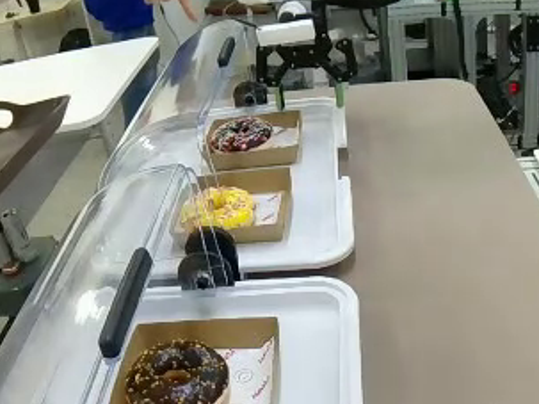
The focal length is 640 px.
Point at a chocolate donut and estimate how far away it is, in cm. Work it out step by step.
Position in the image: (178, 379)
Edges: (127, 383), (228, 383)
Span in the image = 228 − 127 = 101 px
True span ≈ 9.2 cm
Distance from the camera = focal length × true span / span in the image = 640 × 9.2 / 101 = 58.3 cm
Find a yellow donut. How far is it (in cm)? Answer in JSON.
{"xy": [219, 207], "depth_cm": 78.1}
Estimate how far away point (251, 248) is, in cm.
73.2
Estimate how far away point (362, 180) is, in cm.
84.2
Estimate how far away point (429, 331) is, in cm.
60.3
